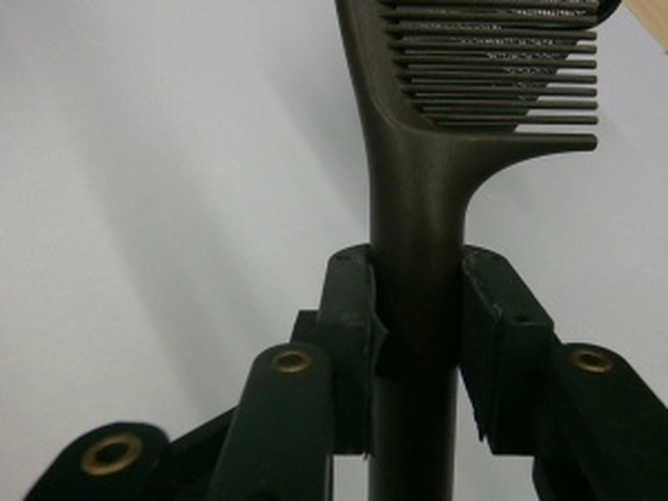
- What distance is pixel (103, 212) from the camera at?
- 22.9 cm, roughly.
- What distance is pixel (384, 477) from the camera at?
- 8.8 cm, roughly.
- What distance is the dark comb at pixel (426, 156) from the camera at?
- 7.4 cm, roughly.
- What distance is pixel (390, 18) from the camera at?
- 7.4 cm, roughly.
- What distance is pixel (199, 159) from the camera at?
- 24.3 cm, roughly.
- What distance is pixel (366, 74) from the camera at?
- 7.6 cm, roughly.
